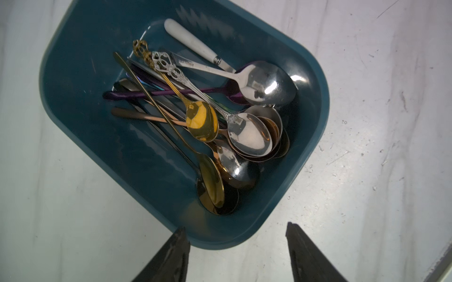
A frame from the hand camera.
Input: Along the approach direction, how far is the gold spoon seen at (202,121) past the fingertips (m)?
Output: Roughly 0.075 m ahead of the tips.
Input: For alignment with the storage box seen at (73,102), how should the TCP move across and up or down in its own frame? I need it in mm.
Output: It's 160 mm left and 49 mm up.
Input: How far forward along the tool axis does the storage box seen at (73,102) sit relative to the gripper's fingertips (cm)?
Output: The storage box seen at (73,102): 9.5 cm.
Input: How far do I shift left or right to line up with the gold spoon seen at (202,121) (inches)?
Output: Roughly 1.1 in left.
